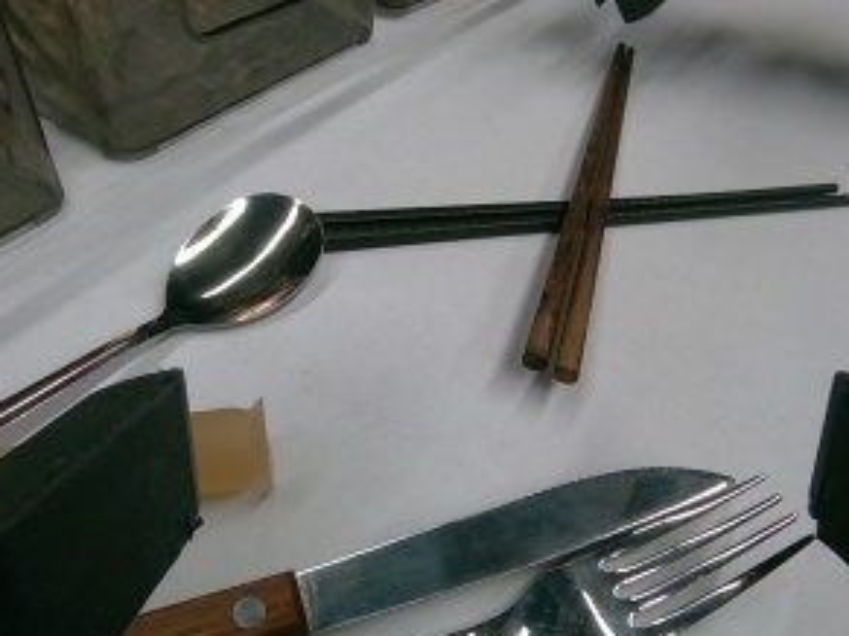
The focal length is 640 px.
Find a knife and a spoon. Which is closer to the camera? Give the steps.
Knife: at (246, 619), depth ≈ 11.9 cm
Spoon: at (243, 266), depth ≈ 17.6 cm
Depths: 11.9 < 17.6
Closer to the camera: knife
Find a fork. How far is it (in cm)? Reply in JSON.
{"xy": [590, 617], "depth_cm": 13.1}
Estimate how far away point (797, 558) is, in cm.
15.2
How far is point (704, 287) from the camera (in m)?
0.217
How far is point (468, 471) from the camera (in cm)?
15.5
